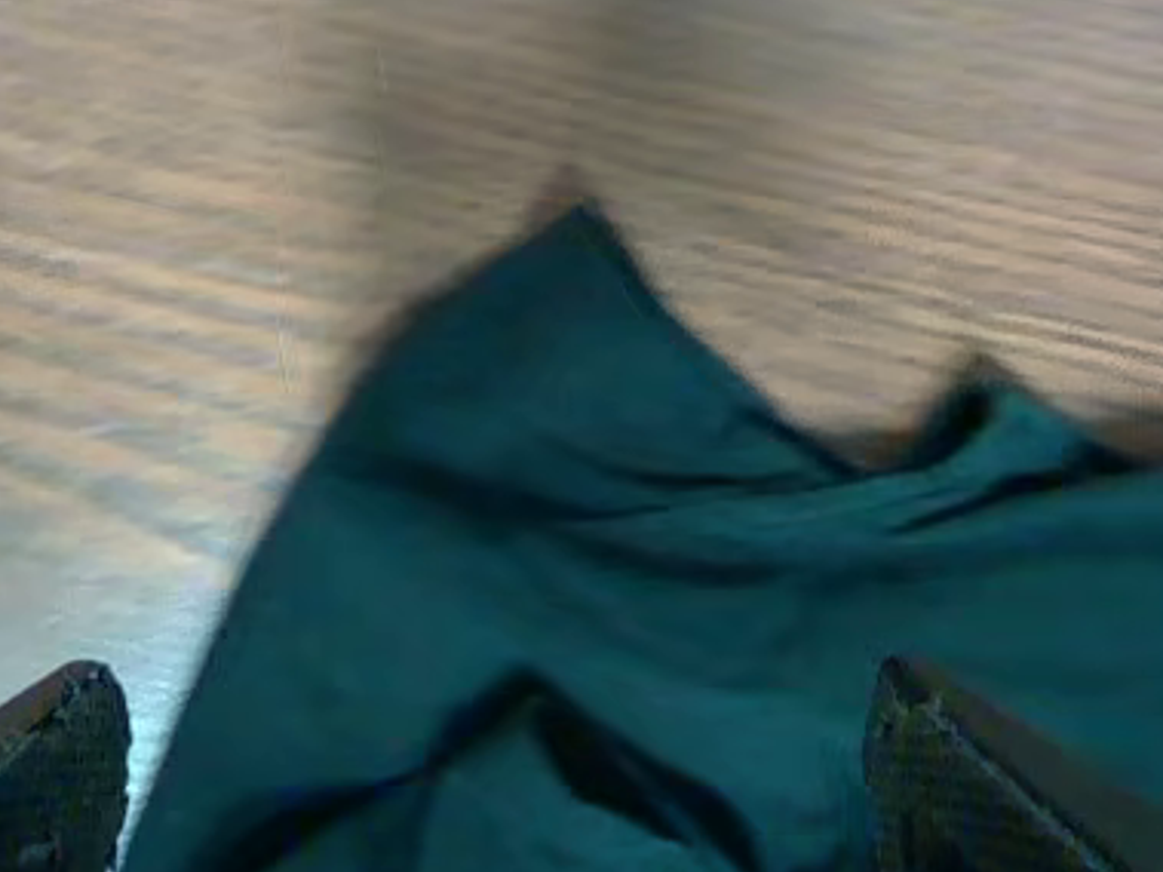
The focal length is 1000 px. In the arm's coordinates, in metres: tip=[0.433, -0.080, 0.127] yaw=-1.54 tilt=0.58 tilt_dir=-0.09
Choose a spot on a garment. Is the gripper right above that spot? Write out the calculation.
Garment: at (584, 591)
Going straight down, the gripper lands at: (425, 571)
Error right in the picture ≈ 0.036 m
Error up in the picture ≈ -0.004 m
Picture right, in the arm's axes = (cos(yaw), sin(yaw)) = (cos(-1.54), sin(-1.54)) = (0.031, -1.000)
Picture up, in the arm's axes = (-sin(yaw), cos(yaw)) = (1.000, 0.031)
Move = error right × picture right + error up × picture up = 0.036 × (0.031, -1.000) + (-0.004) × (1.000, 0.031) = (-0.003, -0.036) m
Goal = tip + move = (0.433, -0.080) + (-0.003, -0.036) = (0.430, -0.116) m
Distance to move = √((-0.003)² + (-0.036)²) = 0.036 m
Lined up (within 0.02 m)? 0.036 ≥ 0.02, so no
